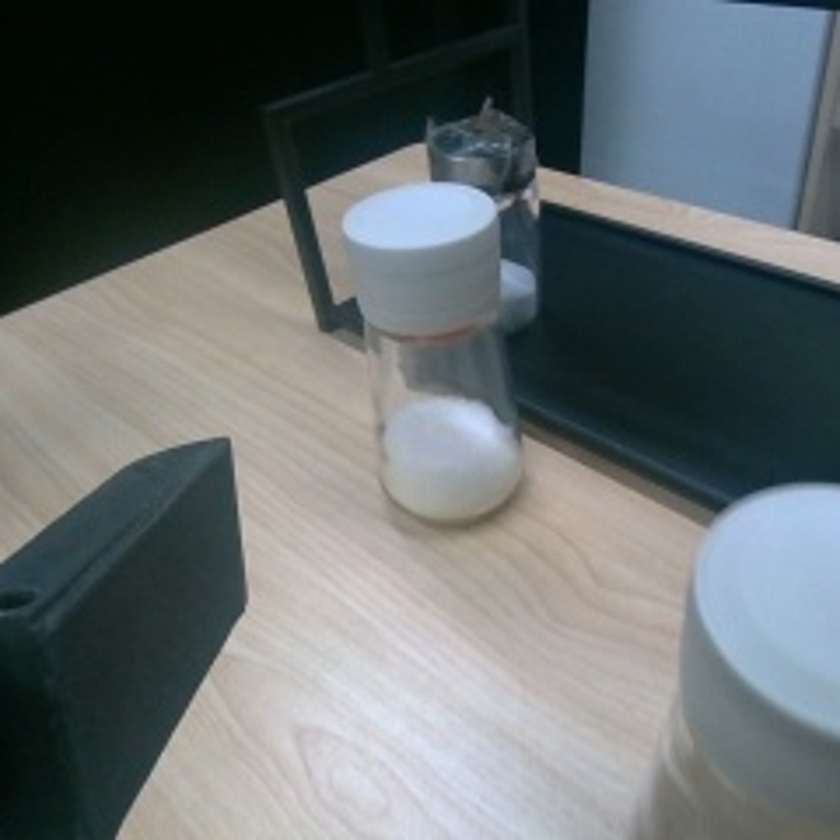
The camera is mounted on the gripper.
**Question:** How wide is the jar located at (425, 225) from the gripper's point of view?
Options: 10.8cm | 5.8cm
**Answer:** 5.8cm

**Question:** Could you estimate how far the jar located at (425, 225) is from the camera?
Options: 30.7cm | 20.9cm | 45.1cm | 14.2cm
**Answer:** 30.7cm

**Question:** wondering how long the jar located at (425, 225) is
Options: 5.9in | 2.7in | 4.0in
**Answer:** 5.9in

